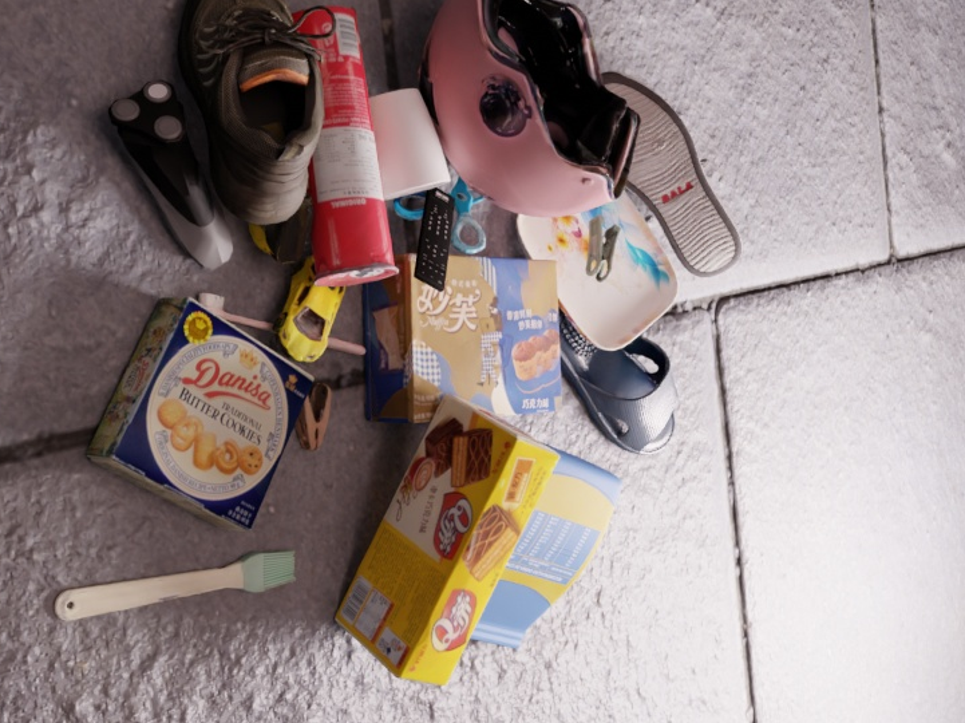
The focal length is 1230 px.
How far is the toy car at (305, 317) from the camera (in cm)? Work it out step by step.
Edges: (313, 261), (283, 348)
Actual size across the line of sight ≈ 8.0 cm
Apparent size = √((313 - 283)² + (348 - 261)²) = 92 px
Distance = focal length · actual size / apparent size = 1230 · 8.0 / 92 = 107.0 cm
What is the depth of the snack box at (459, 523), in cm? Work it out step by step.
Edges: (503, 422), (383, 665)
Actual size across the line of sight ≈ 23.8 cm
Apparent size = √((503 - 383)² + (665 - 422)²) = 271 px
Distance = focal length · actual size / apparent size = 1230 · 23.8 / 271 = 108.0 cm
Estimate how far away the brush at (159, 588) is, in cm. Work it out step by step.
Edges: (54, 613), (295, 565)
Actual size across the line of sight ≈ 19.8 cm
Apparent size = √((295 - 54)² + (613 - 565)²) = 246 px
Distance = focal length · actual size / apparent size = 1230 · 19.8 / 246 = 99.0 cm
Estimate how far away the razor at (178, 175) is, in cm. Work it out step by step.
Edges: (135, 91), (216, 268)
Actual size across the line of sight ≈ 15.5 cm
Apparent size = √((216 - 135)² + (268 - 91)²) = 195 px
Distance = focal length · actual size / apparent size = 1230 · 15.5 / 195 = 97.8 cm
